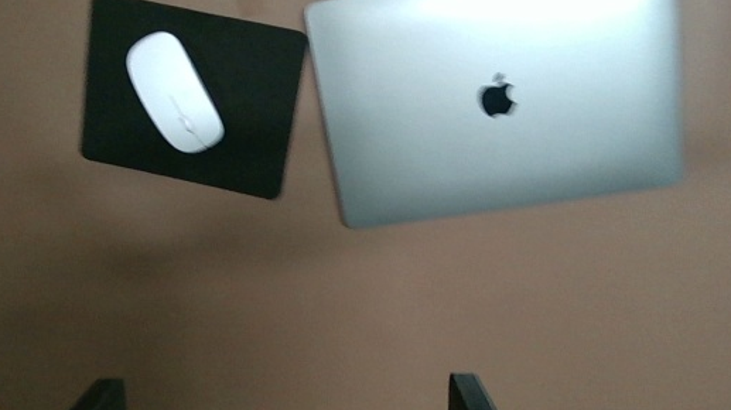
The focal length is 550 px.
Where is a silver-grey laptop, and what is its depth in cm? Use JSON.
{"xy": [516, 84], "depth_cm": 47.3}
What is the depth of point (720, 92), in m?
0.462
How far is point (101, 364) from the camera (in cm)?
60.9
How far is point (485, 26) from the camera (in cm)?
46.3
